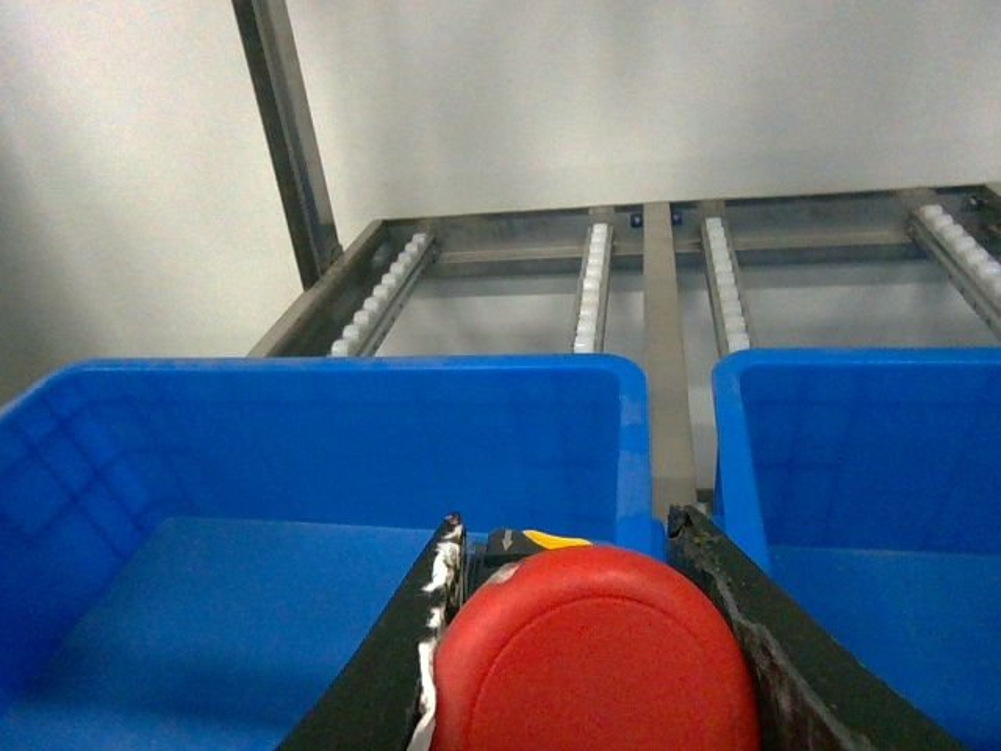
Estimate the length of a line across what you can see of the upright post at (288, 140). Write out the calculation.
Physical size ≈ 6.4 cm
Edge pixels: (268, 145), (315, 134)
Apparent size = √((315 − 268)² + (145 − 134)²) = 48 px
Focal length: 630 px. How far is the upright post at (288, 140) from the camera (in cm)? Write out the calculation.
Depth = focal length × physical size ÷ apparent size = 630 × 6.4 ÷ 48 = 84.0 cm
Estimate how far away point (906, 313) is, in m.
0.932
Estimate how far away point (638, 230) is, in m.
0.928
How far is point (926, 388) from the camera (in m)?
0.343
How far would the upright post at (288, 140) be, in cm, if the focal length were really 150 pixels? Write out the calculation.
Depth = focal length × physical size ÷ apparent size = 150 × 6.4 ÷ 48 = 20.0 cm
